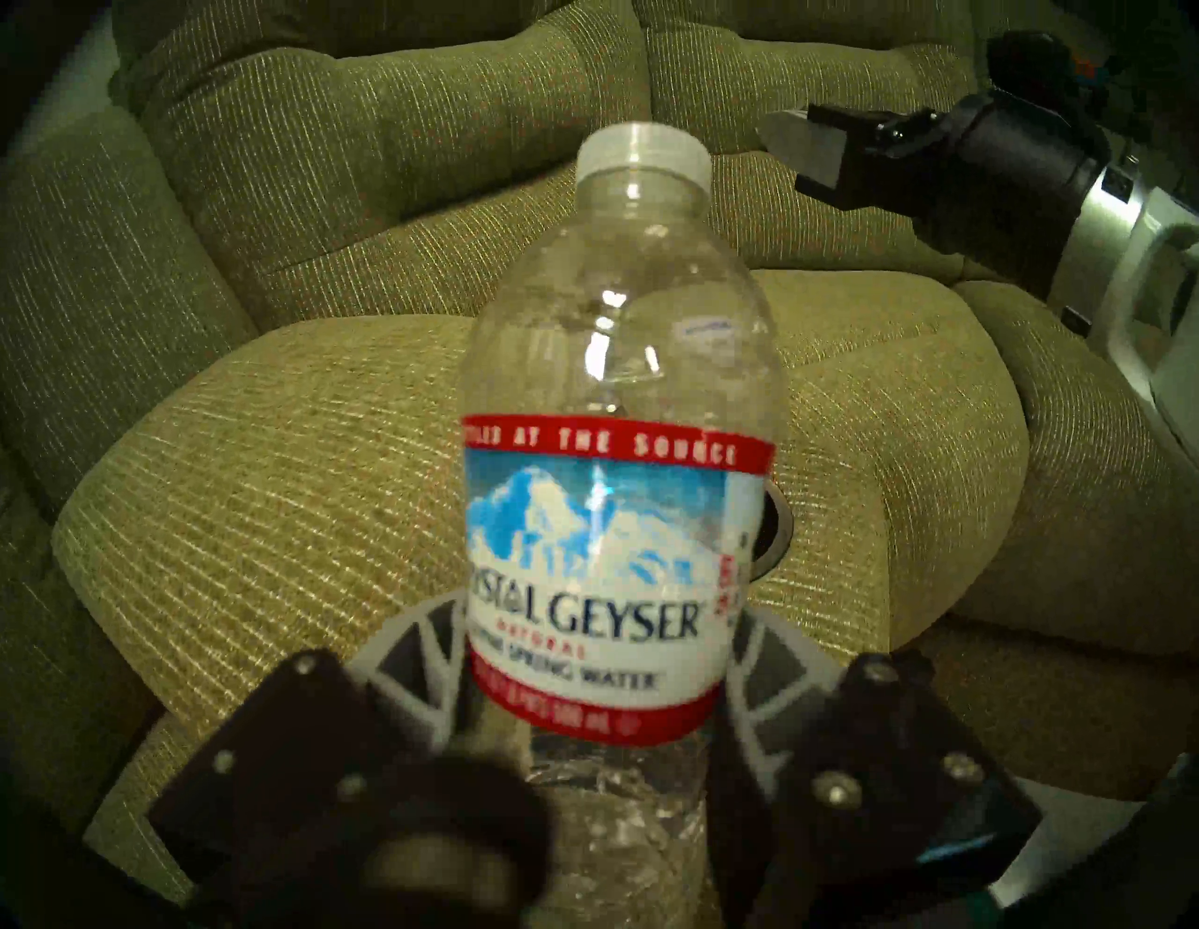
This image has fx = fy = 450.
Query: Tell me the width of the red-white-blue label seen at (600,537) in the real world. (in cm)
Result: Looks like 5.0 cm.
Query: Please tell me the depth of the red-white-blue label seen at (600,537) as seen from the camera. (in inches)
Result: The depth is 2.8 in.
